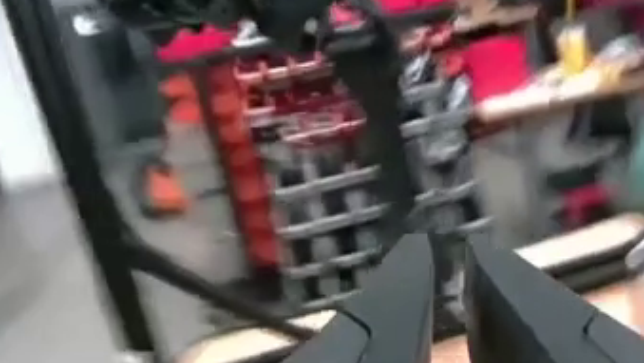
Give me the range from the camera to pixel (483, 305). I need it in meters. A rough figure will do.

The camera is 0.09 m from pixel (483, 305).

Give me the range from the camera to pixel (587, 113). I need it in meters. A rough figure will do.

The camera is 2.96 m from pixel (587, 113).

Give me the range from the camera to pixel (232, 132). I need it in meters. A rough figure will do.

The camera is 2.61 m from pixel (232, 132).

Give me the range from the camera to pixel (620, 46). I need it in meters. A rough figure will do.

The camera is 2.82 m from pixel (620, 46).

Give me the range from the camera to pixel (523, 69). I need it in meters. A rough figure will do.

The camera is 2.53 m from pixel (523, 69).

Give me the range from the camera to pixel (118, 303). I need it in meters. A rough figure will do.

The camera is 0.72 m from pixel (118, 303).

